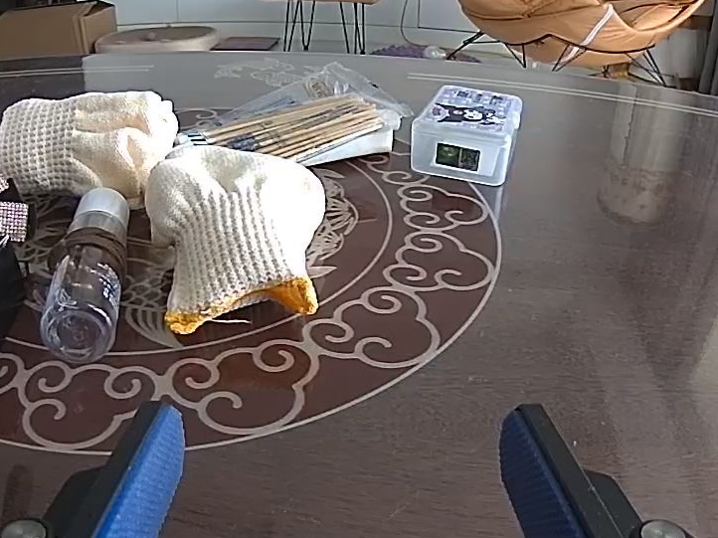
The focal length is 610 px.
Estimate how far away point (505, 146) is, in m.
0.342
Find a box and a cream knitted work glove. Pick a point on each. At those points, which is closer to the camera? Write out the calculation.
Box: pixel (46, 29), depth ≈ 264.0 cm
Cream knitted work glove: pixel (239, 217), depth ≈ 24.3 cm
Depths: 24.3 < 264.0
Closer: cream knitted work glove
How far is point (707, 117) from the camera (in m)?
0.497
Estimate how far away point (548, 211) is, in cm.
33.1
